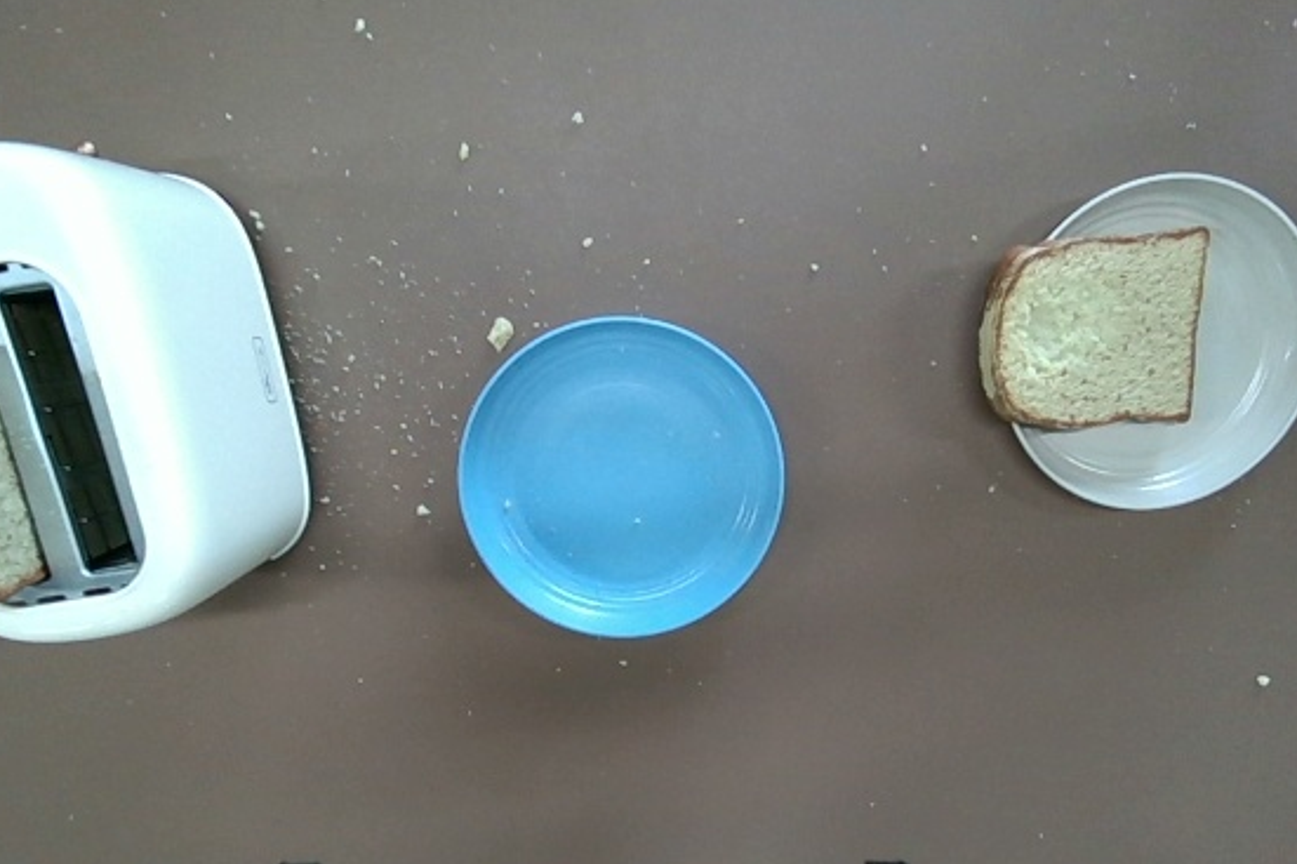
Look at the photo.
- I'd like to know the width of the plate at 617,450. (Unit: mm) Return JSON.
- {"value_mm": 197}
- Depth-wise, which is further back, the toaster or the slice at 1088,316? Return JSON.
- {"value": "slice"}
